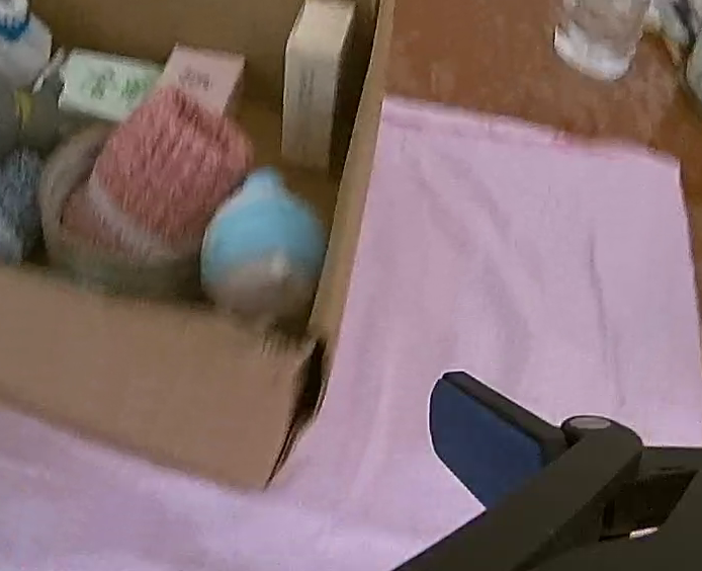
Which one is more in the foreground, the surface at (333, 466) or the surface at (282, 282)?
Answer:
The surface at (282, 282)
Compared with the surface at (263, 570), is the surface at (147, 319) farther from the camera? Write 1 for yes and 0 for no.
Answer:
0
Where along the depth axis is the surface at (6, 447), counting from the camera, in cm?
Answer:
25.5 centimetres
